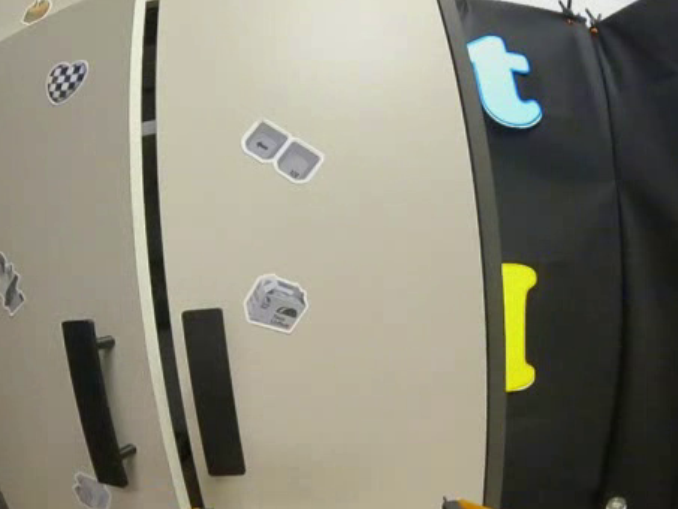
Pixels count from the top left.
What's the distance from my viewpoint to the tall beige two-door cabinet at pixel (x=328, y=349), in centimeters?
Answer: about 36.8 cm
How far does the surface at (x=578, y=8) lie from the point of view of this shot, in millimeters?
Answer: about 1164 mm
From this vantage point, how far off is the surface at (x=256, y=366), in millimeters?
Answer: about 360 mm
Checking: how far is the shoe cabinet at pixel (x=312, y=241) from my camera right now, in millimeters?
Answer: about 371 mm
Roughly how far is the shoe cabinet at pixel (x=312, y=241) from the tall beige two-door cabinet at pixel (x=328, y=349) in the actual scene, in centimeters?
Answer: about 9.6 cm
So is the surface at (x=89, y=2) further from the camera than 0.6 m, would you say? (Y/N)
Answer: N
